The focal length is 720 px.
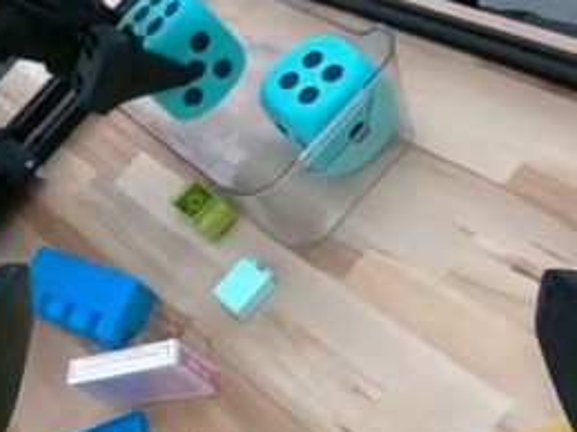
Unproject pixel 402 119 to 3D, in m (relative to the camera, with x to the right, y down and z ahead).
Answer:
(0.090, -0.079, 0.592)

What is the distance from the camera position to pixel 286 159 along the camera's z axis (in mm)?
646

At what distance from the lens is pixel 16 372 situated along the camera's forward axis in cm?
10.0

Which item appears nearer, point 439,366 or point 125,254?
point 439,366

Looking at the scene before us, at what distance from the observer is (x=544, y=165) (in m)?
0.553

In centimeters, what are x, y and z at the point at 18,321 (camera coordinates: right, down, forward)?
(-3.8, 1.5, 9.9)

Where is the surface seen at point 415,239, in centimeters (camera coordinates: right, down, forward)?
(9.4, 1.7, 56.1)

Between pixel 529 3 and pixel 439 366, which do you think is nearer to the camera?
pixel 439 366

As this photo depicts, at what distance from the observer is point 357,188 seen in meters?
0.597

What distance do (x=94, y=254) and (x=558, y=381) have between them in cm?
61.1

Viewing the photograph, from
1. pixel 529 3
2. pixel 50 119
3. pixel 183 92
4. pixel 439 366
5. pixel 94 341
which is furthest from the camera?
pixel 529 3

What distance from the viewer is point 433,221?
1.848ft

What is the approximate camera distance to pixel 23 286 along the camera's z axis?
0.103m

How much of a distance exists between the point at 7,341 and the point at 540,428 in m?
0.434

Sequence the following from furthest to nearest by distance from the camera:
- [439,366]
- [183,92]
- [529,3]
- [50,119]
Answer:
1. [529,3]
2. [50,119]
3. [183,92]
4. [439,366]

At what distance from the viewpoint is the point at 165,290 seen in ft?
2.047

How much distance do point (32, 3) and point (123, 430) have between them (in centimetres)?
32.5

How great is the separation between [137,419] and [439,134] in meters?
0.330

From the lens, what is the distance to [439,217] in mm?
564

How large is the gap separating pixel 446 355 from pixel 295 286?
0.130 metres

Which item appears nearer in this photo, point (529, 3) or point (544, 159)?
point (544, 159)

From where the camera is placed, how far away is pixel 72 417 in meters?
0.595

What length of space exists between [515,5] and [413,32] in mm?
1225
